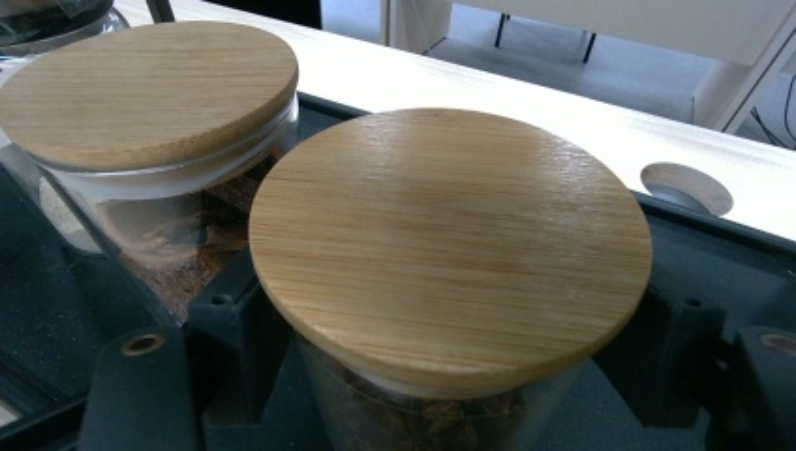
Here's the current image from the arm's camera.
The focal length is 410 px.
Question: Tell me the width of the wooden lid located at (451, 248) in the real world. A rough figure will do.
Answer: About 6 centimeters across.

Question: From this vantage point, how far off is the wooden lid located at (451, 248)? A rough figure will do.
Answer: Close to 6 centimeters.

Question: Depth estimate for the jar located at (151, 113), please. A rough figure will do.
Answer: I'd estimate 9 centimeters.

